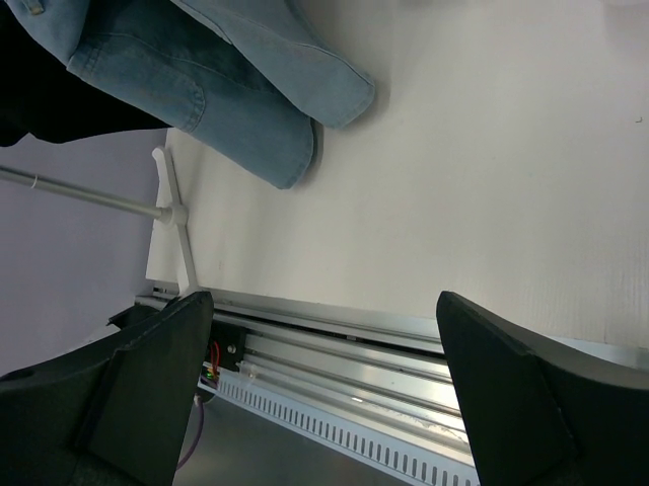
* **gripper lateral delta to the blue denim garment at pixel (271, 32) (m):** left: 0.051
* **camera range to the blue denim garment at pixel (271, 32) (m):** 0.374
